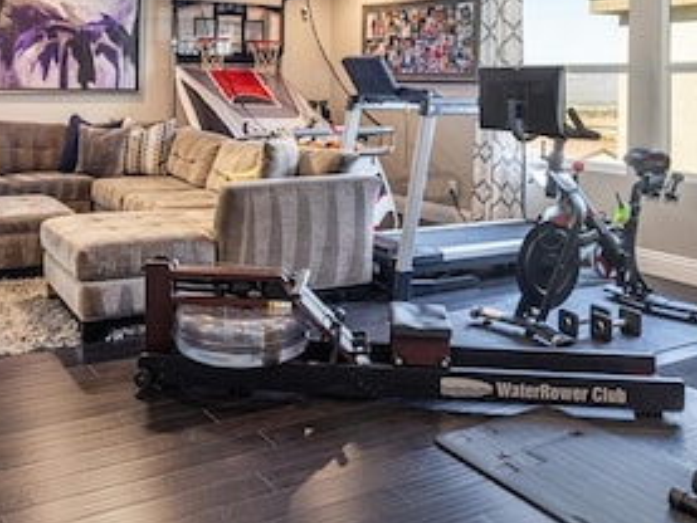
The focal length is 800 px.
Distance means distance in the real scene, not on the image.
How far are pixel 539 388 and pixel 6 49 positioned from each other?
19.0 feet

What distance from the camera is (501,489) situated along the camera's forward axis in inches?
105

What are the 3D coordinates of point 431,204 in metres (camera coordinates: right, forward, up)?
(0.75, 7.43, 0.55)

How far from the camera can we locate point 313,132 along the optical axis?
6156 mm

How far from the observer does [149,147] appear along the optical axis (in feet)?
21.9

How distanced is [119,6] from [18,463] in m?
5.74

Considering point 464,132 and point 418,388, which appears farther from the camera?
point 464,132

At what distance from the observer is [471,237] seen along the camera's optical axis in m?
5.66

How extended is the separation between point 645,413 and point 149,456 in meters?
1.90

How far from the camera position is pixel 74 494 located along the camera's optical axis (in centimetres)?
250

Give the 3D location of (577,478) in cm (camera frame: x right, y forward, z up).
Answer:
(74, 277, -70)

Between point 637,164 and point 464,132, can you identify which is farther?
point 464,132

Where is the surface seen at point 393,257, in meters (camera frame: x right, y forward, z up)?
(0.27, 5.02, 0.04)

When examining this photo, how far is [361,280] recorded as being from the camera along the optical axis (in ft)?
16.2

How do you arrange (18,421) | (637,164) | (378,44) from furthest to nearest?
(378,44)
(637,164)
(18,421)

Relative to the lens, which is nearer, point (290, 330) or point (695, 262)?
point (290, 330)

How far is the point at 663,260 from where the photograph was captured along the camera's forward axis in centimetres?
572

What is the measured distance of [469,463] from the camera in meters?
2.84

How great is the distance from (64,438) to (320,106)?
6.01 meters

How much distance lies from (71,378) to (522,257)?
2.33 meters

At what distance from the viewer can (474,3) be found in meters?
6.82

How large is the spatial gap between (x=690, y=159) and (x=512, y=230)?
1.27m

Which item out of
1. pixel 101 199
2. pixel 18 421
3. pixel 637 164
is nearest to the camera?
pixel 18 421
